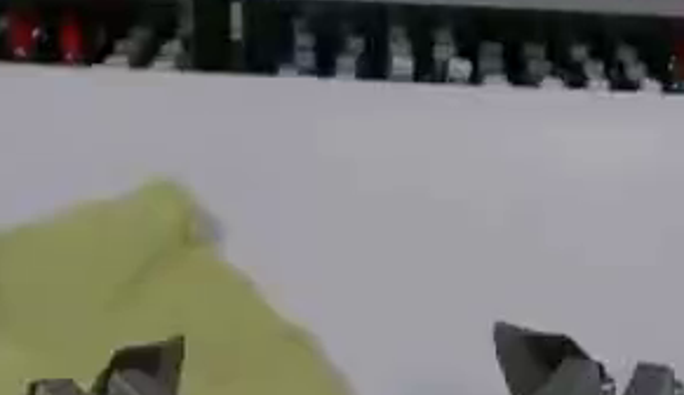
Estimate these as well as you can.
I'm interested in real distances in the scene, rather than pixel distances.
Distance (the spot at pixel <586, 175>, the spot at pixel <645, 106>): 12.7 cm
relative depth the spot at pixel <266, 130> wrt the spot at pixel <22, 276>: 14.5 cm
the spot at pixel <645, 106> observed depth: 58.2 cm
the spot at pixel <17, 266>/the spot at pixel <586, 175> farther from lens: The spot at pixel <586, 175>
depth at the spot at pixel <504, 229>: 43.7 cm
